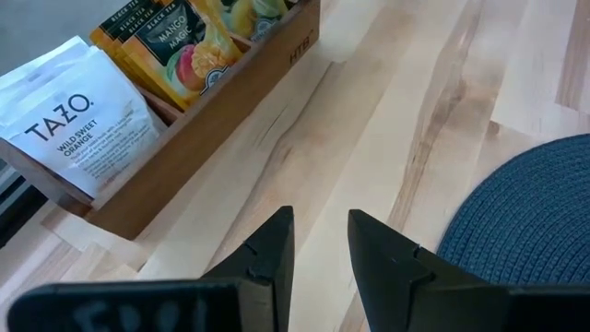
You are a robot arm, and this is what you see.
If the gripper moves 32 mm straight forward, do its fingertips undershoot the position level with the white Tazo packet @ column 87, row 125? Return a boolean.
=> True
If the gripper heads right from where it is now, is it moving toward the wooden tray @ column 122, row 211? Return a boolean.
=> False
Looking at this image, is the white Tazo packet to the left of the gripper? Return a boolean.
=> True
